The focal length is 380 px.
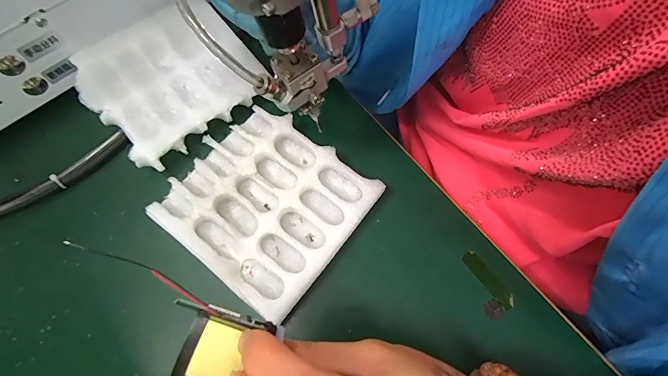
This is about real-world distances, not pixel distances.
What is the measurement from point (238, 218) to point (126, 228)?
0.290ft

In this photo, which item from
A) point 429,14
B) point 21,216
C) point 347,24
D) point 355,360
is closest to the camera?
point 355,360

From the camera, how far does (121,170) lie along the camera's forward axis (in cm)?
31.5

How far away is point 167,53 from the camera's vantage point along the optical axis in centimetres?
33.0

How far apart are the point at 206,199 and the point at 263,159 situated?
56 millimetres

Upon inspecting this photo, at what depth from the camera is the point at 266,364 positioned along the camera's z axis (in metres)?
0.149

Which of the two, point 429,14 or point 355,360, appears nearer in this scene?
point 355,360

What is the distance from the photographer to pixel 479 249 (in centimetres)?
28.7

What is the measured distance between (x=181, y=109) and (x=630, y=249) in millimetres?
325

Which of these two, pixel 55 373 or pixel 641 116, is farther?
pixel 55 373

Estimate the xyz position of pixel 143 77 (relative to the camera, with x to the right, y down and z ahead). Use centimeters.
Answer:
(-16.1, -9.3, 31.9)

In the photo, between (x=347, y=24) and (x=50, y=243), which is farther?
(x=50, y=243)

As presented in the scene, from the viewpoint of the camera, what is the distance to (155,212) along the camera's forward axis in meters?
0.279

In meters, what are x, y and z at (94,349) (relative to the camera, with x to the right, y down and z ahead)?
(-0.164, 0.111, 0.260)

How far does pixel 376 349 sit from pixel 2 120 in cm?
34.1

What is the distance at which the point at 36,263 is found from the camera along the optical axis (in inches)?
11.17

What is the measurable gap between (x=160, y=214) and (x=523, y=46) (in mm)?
269

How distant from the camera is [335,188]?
0.997 ft

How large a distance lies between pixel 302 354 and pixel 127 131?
0.225 meters

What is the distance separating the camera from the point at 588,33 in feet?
0.633

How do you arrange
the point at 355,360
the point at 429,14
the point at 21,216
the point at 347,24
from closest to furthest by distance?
the point at 355,360
the point at 347,24
the point at 429,14
the point at 21,216

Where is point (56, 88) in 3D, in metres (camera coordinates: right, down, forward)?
(-0.235, -0.084, 0.320)

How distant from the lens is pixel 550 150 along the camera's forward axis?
247mm
